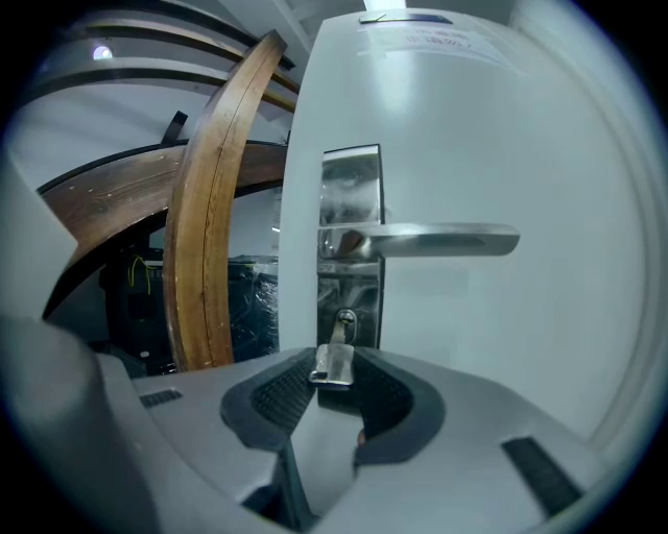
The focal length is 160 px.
### what's the real distance point x=240, y=149 to point x=430, y=142
Looks like 53.8 cm.

### Give me the range from the camera to the lever handle.
7.8 cm from the camera.

### Give the pixel coordinates of the small silver key.
x=334, y=360

